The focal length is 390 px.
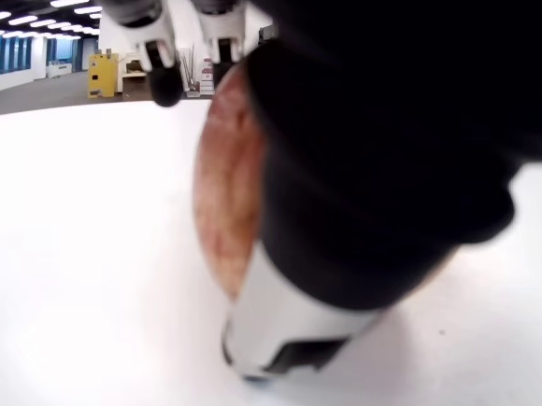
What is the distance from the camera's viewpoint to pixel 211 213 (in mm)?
89

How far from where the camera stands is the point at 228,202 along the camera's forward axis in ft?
0.28

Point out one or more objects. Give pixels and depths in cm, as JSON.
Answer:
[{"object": "reddish skin", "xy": [227, 211], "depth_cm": 8.7}]

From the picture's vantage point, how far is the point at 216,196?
8.7 cm

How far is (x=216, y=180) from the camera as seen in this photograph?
86mm

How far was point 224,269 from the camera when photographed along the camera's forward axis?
92 millimetres

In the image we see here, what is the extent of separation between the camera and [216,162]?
0.09m
